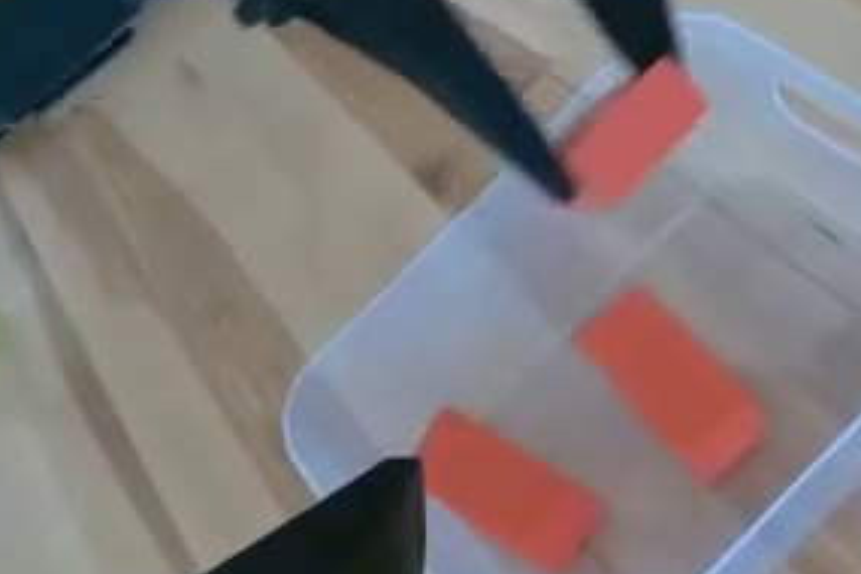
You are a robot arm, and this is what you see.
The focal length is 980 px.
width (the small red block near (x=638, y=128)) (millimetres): 17
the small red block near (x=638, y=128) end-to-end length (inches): 1.2
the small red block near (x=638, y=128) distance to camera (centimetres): 20.0
